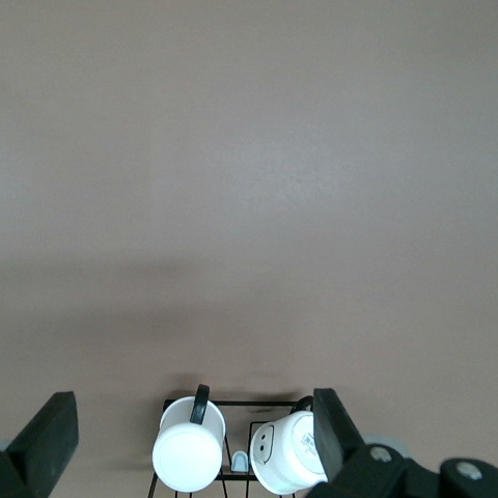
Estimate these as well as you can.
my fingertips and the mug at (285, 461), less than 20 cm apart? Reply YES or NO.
NO
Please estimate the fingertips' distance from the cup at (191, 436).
37.0 cm
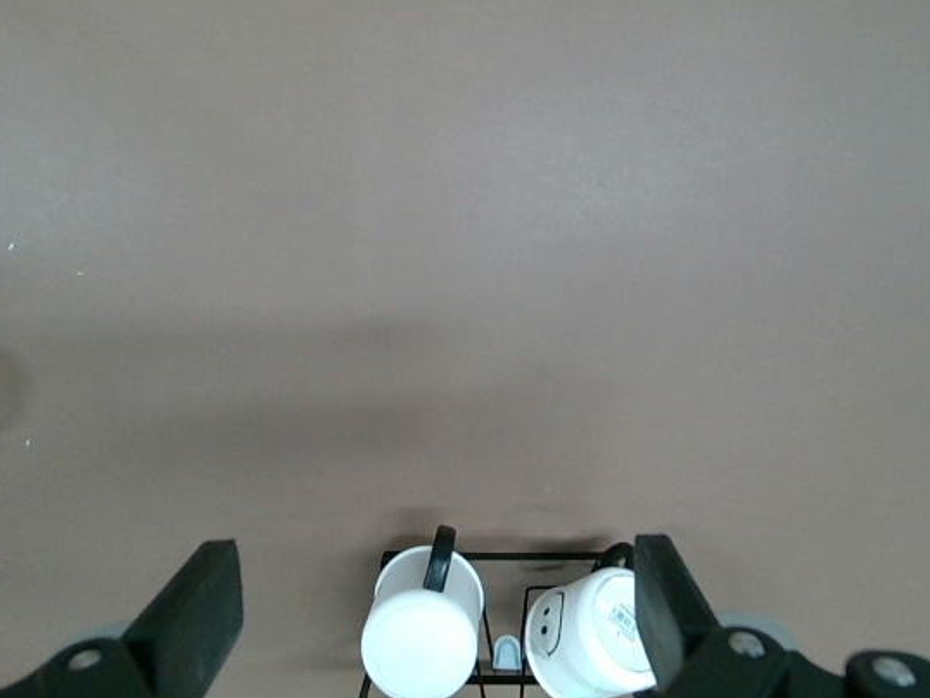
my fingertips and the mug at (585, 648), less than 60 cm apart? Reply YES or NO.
YES
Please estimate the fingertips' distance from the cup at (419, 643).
37.7 cm
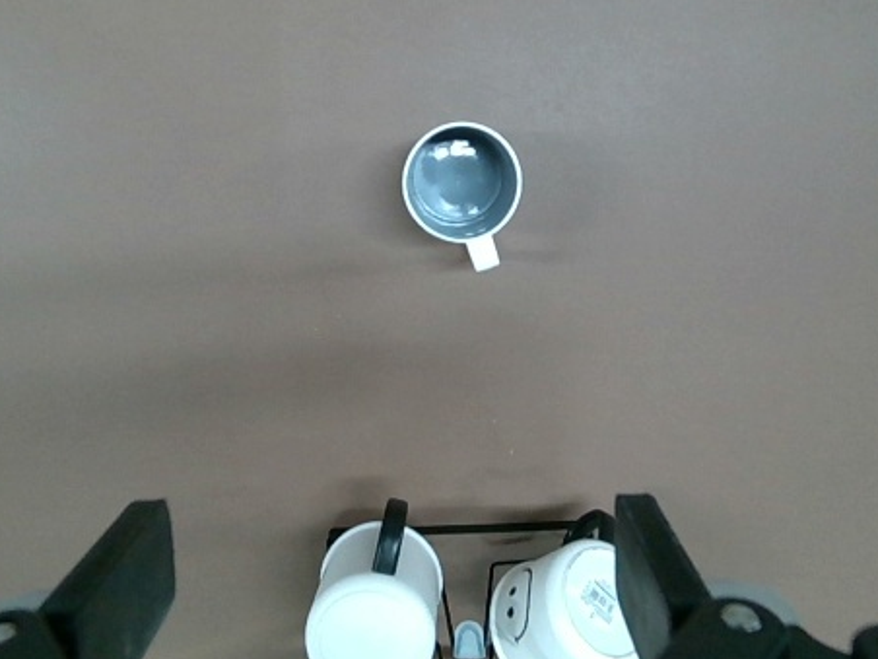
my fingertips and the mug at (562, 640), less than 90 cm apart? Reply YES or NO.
YES
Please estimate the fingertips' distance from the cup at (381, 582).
37.8 cm
